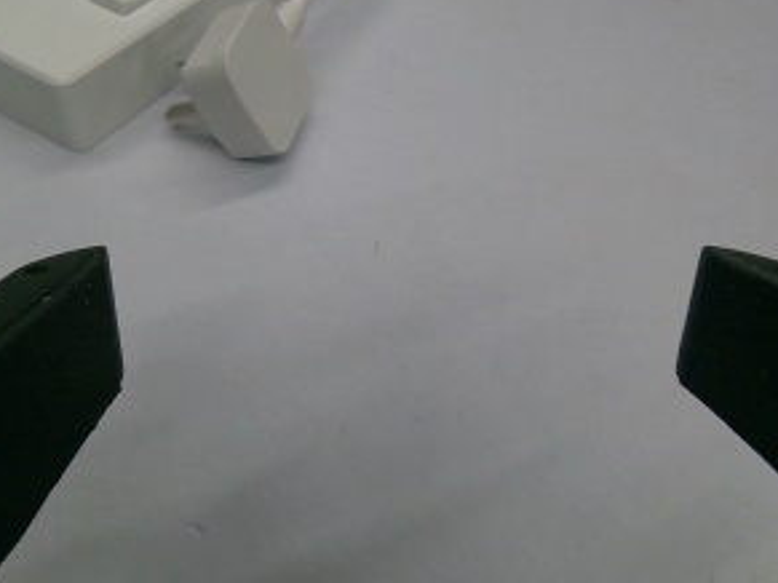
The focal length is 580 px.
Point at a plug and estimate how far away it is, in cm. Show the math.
Pixel: (252, 78)
Endpoints: (221, 14), (268, 156)
Size in pixels = √((268 − 221)² + (156 − 14)²) = 150 px
Real size ≈ 4.2 cm
Depth = focal length × real size / size in pixels = 580 × 4.2 / 150 = 16.2 cm
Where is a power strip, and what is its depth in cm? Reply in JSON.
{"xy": [46, 22], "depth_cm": 16.8}
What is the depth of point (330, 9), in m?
0.232
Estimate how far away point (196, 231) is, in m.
0.158
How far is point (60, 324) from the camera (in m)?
0.074
